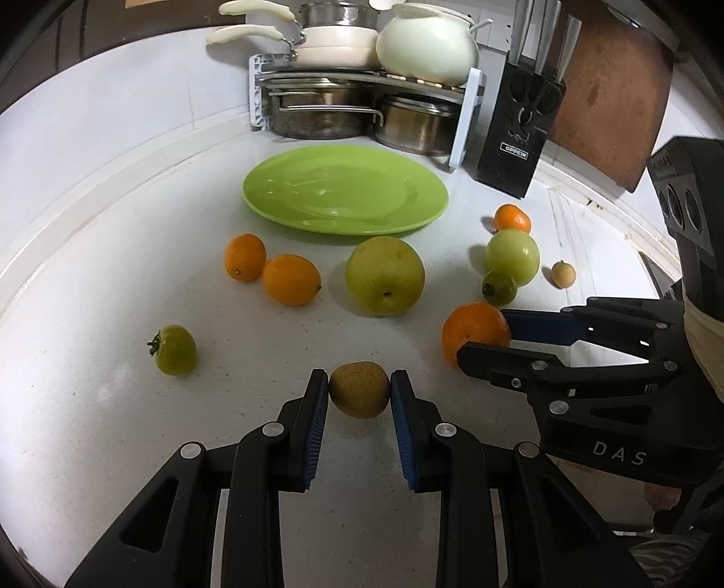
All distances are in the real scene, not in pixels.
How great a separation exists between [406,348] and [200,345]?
0.131 meters

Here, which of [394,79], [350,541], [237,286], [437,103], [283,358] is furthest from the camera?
[437,103]

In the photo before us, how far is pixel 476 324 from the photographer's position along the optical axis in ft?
0.447

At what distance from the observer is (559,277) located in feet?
0.704

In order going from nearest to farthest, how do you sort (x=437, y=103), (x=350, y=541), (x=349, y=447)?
(x=350, y=541)
(x=349, y=447)
(x=437, y=103)

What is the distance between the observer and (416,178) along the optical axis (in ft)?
0.989

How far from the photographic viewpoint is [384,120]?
384mm

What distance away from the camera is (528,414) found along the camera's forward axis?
0.143 metres

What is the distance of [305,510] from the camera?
0.342 ft

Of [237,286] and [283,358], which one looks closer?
[283,358]

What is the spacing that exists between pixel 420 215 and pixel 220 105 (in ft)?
1.450

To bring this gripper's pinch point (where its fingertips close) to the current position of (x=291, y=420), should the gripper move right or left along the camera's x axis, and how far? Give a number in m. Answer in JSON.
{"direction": "left", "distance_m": 0.022}

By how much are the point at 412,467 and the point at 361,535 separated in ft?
0.230

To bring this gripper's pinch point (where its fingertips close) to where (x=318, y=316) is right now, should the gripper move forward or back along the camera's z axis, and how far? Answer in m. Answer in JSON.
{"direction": "forward", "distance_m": 0.048}

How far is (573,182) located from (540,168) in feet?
0.256

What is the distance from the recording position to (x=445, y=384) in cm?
15.5

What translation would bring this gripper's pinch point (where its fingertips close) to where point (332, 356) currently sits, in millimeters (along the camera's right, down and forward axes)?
(-15, -6, 30)

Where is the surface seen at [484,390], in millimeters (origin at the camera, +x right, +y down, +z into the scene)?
(77, 51, 153)

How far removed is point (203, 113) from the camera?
0.348 meters

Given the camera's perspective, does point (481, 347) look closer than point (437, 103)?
Yes

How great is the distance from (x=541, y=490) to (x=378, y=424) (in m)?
0.098

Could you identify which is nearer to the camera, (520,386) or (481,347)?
(520,386)

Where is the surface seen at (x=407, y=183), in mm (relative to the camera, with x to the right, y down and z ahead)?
(56, -144, 300)

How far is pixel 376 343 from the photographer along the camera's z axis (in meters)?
0.169

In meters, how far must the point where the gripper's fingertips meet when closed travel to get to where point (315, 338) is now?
0.048

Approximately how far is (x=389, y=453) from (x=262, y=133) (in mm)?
562

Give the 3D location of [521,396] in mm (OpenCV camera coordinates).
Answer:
(105, 58, 151)
